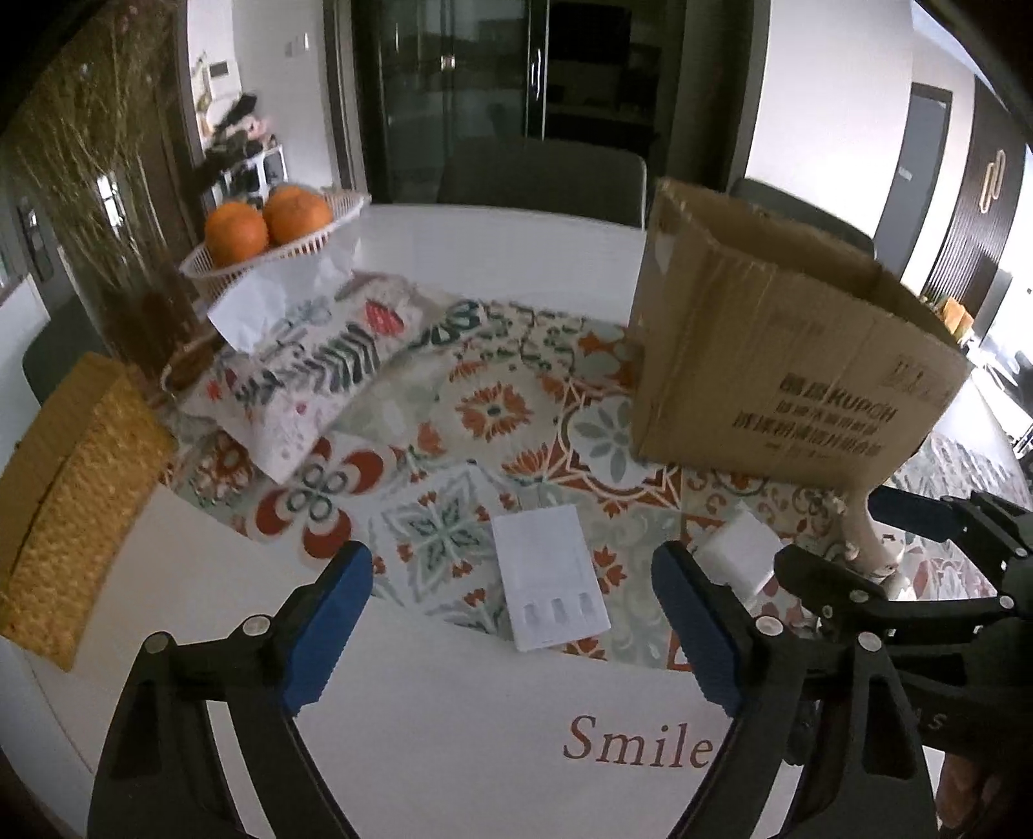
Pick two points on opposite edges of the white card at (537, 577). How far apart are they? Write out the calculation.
Real span ≈ 4.8 cm
Opposite edges: (502, 585), (593, 566)
Span in the image = √((593 − 502)² + (585 − 566)²) = 93 px
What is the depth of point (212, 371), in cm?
23.5
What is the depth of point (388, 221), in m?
0.544
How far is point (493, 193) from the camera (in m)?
0.601
